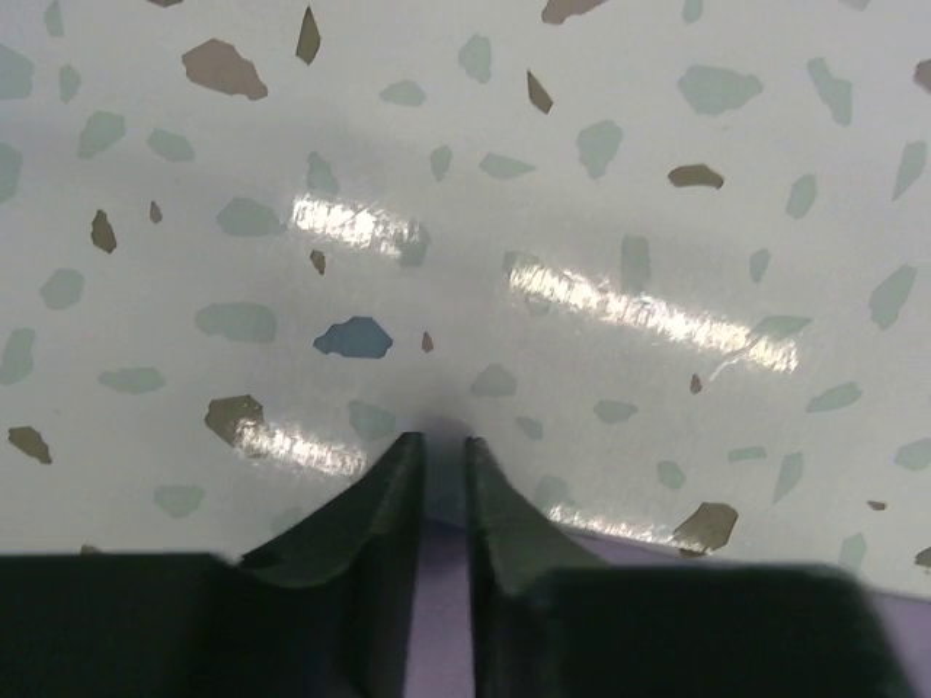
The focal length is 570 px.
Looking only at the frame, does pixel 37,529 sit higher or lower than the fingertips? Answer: Lower.
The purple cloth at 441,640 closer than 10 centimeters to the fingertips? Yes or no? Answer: Yes.
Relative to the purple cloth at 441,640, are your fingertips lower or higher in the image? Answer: Higher.
